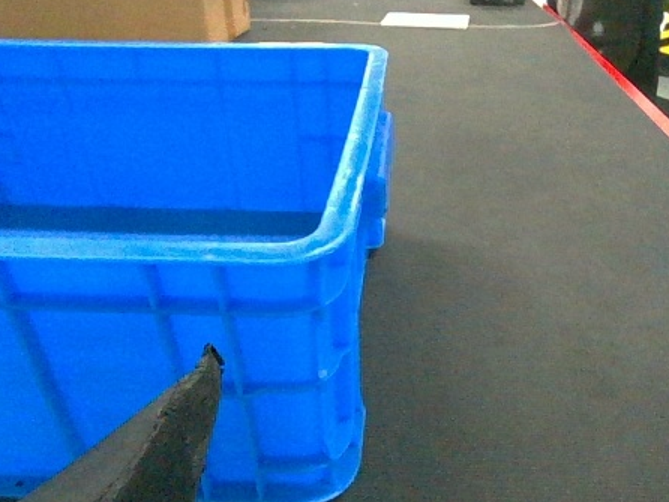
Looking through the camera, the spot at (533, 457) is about 36 centimeters away.
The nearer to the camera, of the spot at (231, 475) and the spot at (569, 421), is the spot at (231, 475).
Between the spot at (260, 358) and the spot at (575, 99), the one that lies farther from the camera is the spot at (575, 99).
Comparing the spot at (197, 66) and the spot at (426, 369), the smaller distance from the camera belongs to the spot at (426, 369).
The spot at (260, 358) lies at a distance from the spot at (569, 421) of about 23 centimeters.
